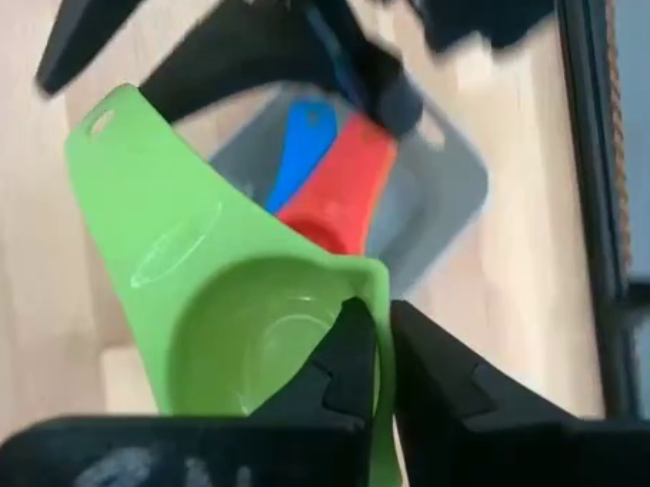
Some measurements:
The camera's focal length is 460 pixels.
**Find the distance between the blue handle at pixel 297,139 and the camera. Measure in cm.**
27.3 centimetres.

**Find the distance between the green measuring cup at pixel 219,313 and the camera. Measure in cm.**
11.2 centimetres.

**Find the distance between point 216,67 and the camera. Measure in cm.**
15.6 centimetres.

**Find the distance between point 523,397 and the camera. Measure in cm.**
6.2 centimetres.

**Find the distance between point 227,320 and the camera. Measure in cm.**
11.4 centimetres.

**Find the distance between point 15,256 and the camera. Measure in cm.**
29.1 centimetres.

